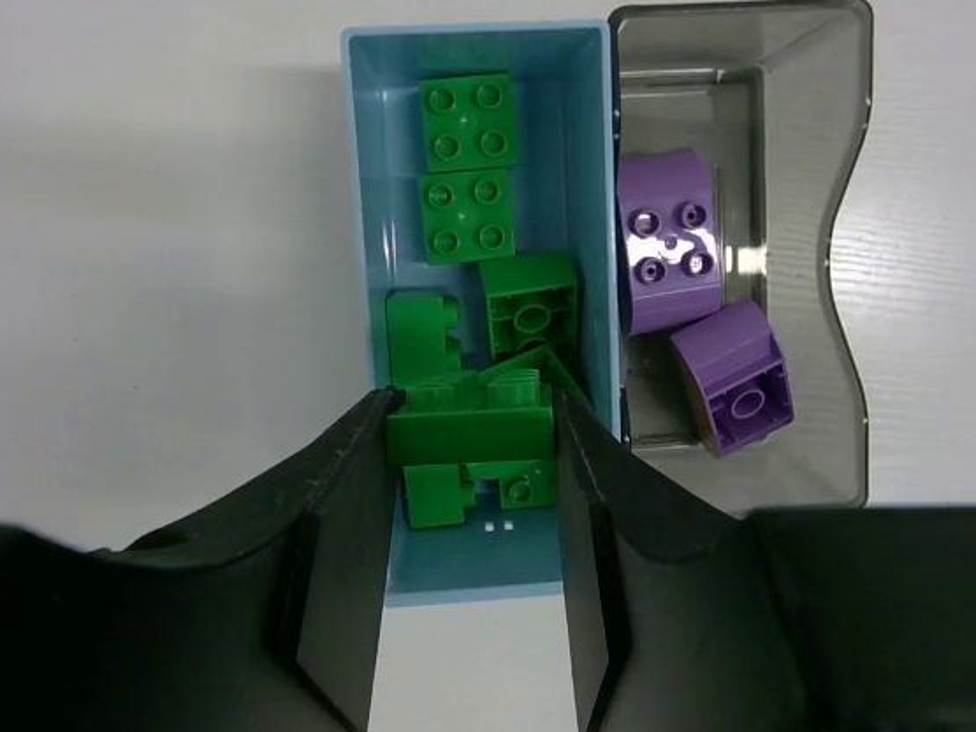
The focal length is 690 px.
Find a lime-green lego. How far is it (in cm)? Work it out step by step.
Location: (466, 111)
Edge pixels: (465, 76), (472, 169)
Size in pixels = sqrt((472 - 465)**2 + (169 - 76)**2) = 93 px
True size ~ 3.1 cm
Depth = focal length * true size / size in pixels = 690 * 3.1 / 93 = 23.0 cm
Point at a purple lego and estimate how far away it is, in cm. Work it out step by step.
Location: (732, 358)
Edge pixels: (688, 395), (783, 358)
Size in pixels = sqrt((783 - 688)**2 + (395 - 358)**2) = 102 px
True size ~ 3.4 cm
Depth = focal length * true size / size in pixels = 690 * 3.4 / 102 = 23.0 cm
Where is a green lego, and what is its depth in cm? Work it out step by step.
Location: (528, 287)
Edge pixels: (486, 309), (577, 298)
Size in pixels = sqrt((577 - 486)**2 + (309 - 298)**2) = 92 px
True size ~ 3.1 cm
Depth = focal length * true size / size in pixels = 690 * 3.1 / 92 = 23.2 cm
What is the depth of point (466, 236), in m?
0.243
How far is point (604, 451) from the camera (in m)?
0.104
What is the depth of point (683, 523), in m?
0.075
